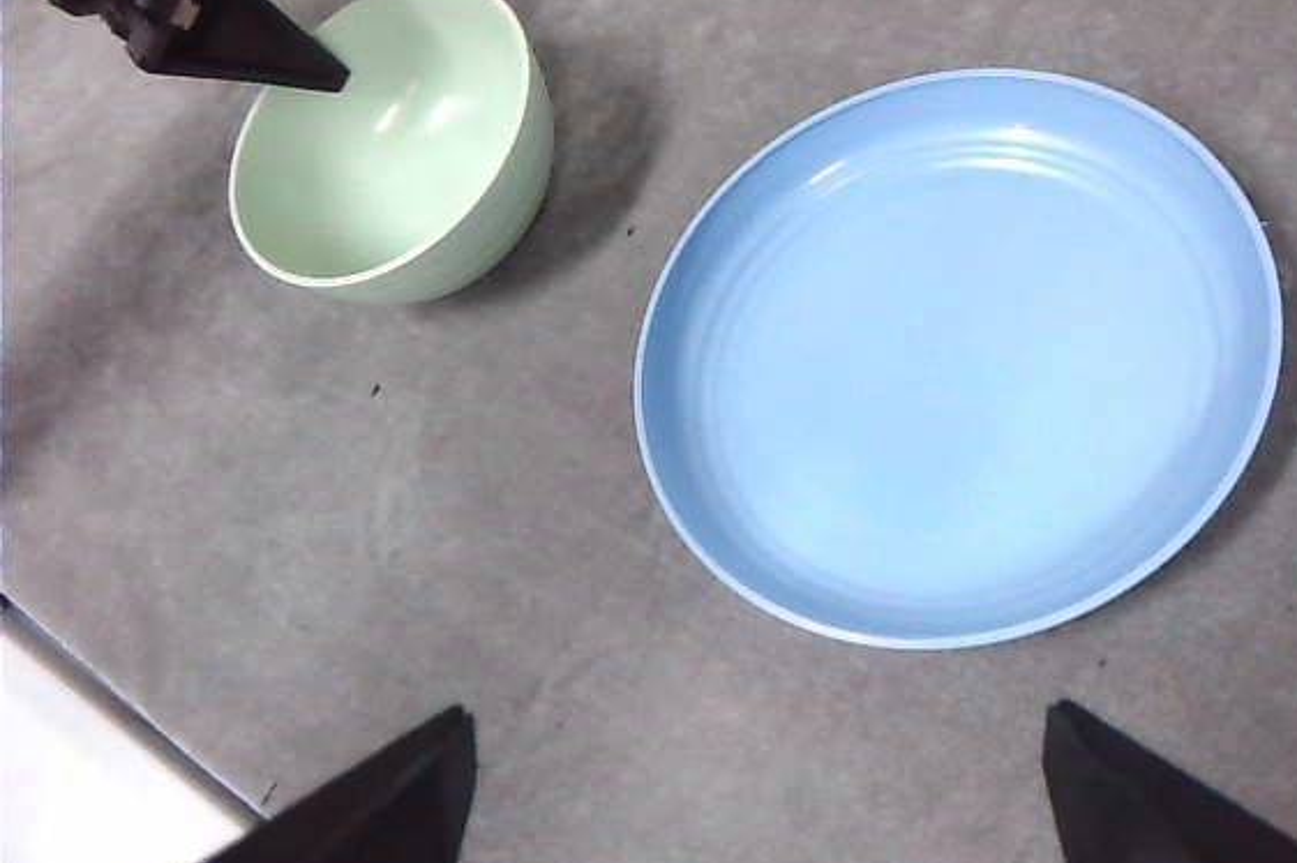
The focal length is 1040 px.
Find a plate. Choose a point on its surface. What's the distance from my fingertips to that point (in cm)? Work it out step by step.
Where the fingertips would meet: at (765, 738), depth: about 12.3 cm
Plate: at (958, 354), depth: about 34.6 cm
Ahead = object depth - fingertip depth = 34.6 - 12.3 = 22.3 cm
Right of the fingertips: about 6.6 cm
Down from the fingertips: about -7.4 cm
Straight-line distance = sqrt(ahead^2 + right^2 + down^2) = sqrt(22.3^2 + 6.6^2 + (-7.4)^2) = 24.4 cm
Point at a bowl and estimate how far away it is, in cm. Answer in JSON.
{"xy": [393, 144], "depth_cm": 45.4}
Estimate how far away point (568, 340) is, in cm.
40.4
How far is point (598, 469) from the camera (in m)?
0.379
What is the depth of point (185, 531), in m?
0.429
